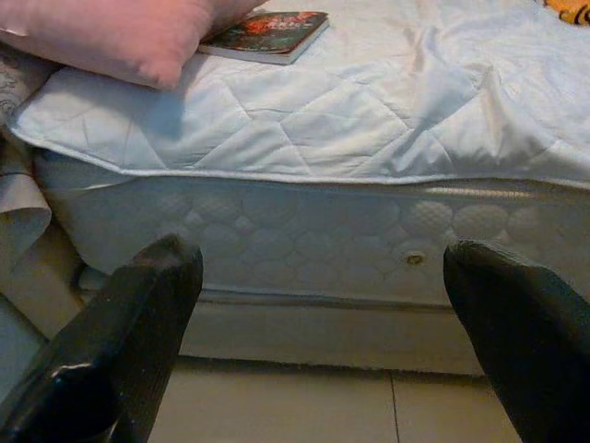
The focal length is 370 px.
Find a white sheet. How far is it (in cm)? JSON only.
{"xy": [417, 91], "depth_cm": 48.1}
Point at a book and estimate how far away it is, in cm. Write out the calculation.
Pixel: (269, 37)
Edges: (204, 40), (316, 37)
Size in pixels = √((316 - 204)² + (40 - 37)²) = 112 px
Actual size ≈ 17.7 cm
Depth = focal length × actual size / size in pixels = 370 × 17.7 / 112 = 58.5 cm
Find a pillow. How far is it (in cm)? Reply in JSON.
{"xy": [140, 41], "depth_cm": 42.8}
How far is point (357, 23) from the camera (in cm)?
69.0
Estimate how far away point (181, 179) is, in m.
0.481
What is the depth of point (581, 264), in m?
0.539
